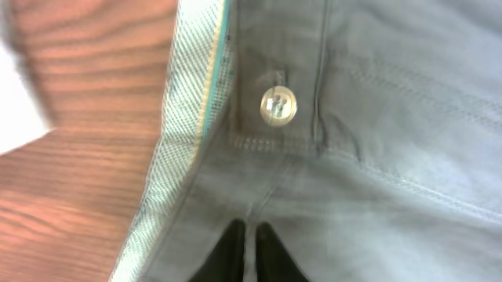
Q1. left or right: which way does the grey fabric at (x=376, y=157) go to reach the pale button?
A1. Left

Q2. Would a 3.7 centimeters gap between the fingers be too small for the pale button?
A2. No

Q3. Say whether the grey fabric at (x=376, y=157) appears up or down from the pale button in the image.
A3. Down

